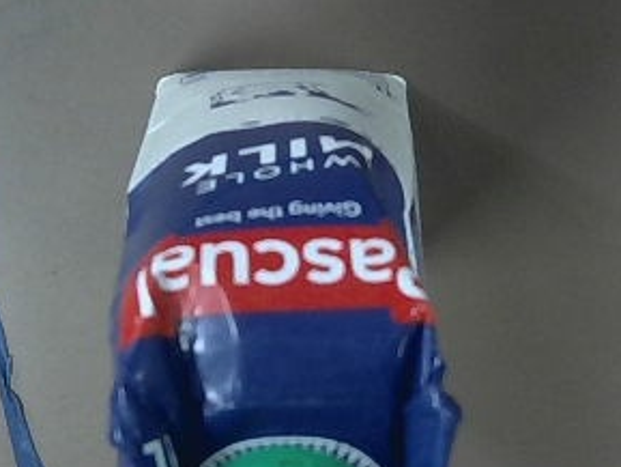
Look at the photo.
(1) What's the camera depth reading for pixel (258, 18)? Tell me briefly.
Solution: Maybe 0.298 m.
(2) Quick one: how much further out is pixel (551, 448) than pixel (422, 463)? Tell me briefly.
Solution: 0.218 m.
(3) Can you measure pixel (422, 463) to pixel (224, 315)? Tell me briefly.
Solution: Looks like 0.036 m.
(4) Pixel (501, 321) or pixel (224, 315), farther from camera? Answer in a sentence.
Solution: My answer is pixel (501, 321).
(5) camera to pixel (598, 440) distance pls
Tell me briefly.
Solution: Around 0.359 m.
(6) Tell me the distance from the viewpoint to pixel (230, 3). Tell me briefly.
Solution: Around 0.296 m.
(7) How far is it from pixel (230, 3) over to pixel (501, 321)? Tell me briefly.
Solution: Around 0.139 m, point to point.
